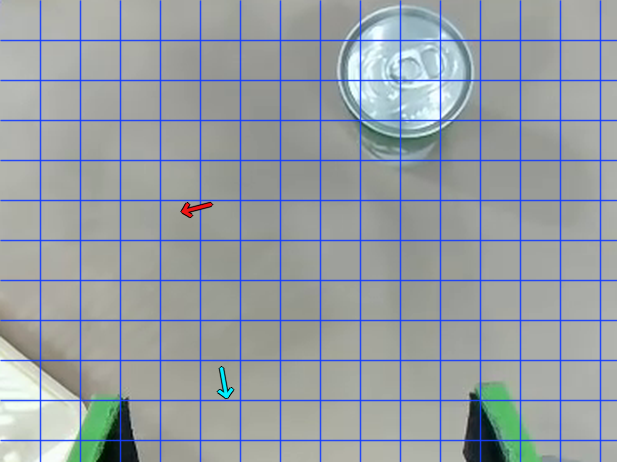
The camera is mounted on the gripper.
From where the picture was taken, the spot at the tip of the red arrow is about 367 millimeters away.
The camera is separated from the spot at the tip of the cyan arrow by 366 millimeters.
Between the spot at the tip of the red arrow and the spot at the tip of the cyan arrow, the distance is 119 millimeters.
